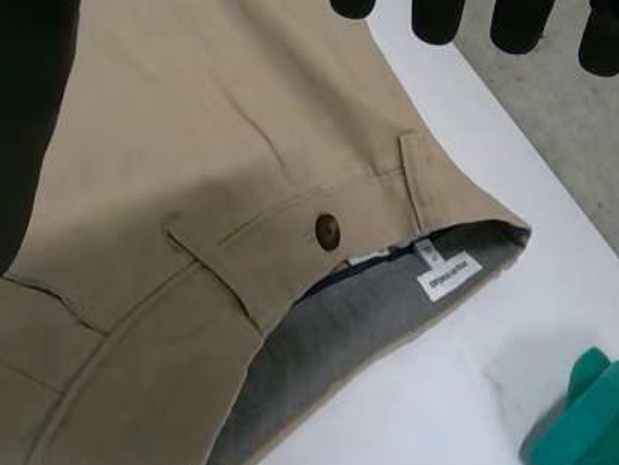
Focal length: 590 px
What's the depth to the buttoned back pocket at (305, 237), in centimetres? 27.4 centimetres
Estimate the true distance between the buttoned back pocket at (305, 237) and the point at (532, 376). In centimetres, please. 19.5 centimetres
Estimate the distance from the camera to the waistband at (158, 402). In centimetres, please. 15.5 centimetres
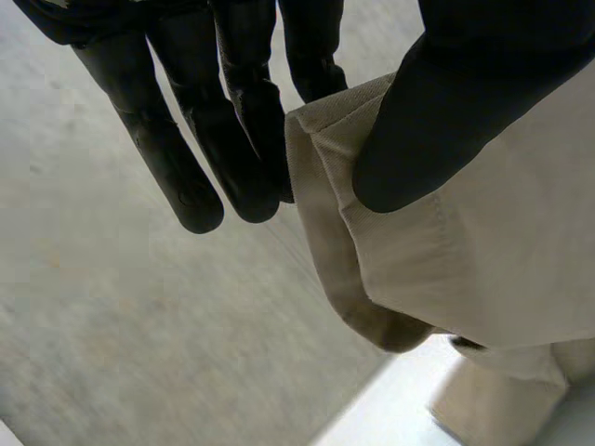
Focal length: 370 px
What's the depth to the point at (81, 411), in centimetres? 63.6 centimetres
Estimate the true distance between the point at (81, 411) and the point at (259, 399). In centimetres, please. 31.4 centimetres
Estimate the distance from the camera to the point at (301, 265). In centimetres, please. 74.0 centimetres
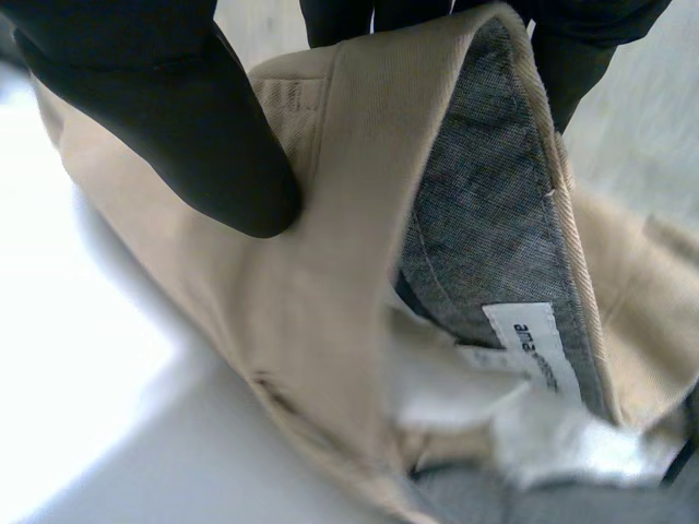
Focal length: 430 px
What's the depth to the point at (154, 402), in centimetres? 12.9 centimetres
Estimate the true distance between the point at (168, 419) and the point at (623, 68). In centimetres, please. 55.3 centimetres
Estimate the distance from the camera to the point at (168, 419). In centimetres, please. 12.7 centimetres
